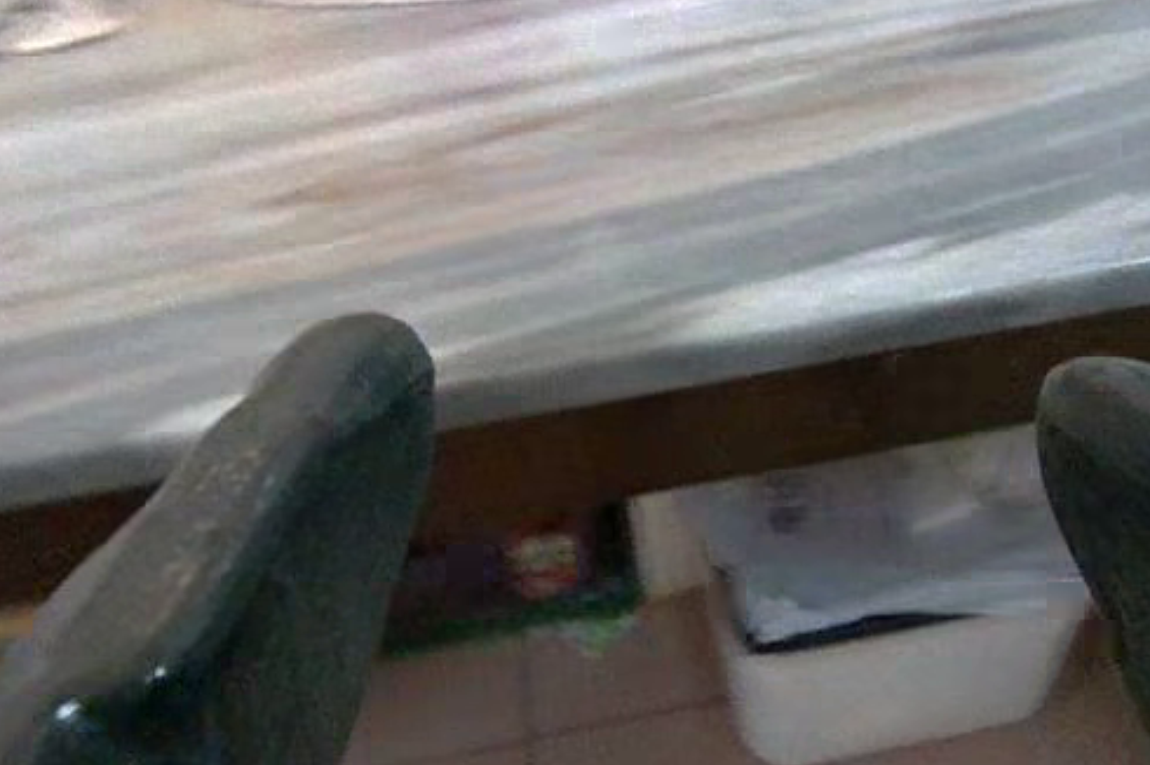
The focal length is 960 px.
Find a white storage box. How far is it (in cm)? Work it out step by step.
Location: (970, 672)
Edges: (726, 673), (1047, 691)
Apparent size = √((1047 - 726)² + (691 - 673)²) = 322 px
Real size ≈ 28.8 cm
Distance = focal length · real size / apparent size = 960 · 28.8 / 322 = 85.9 cm
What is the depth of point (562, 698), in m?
0.934
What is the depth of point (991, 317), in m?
0.248
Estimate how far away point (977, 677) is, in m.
0.805
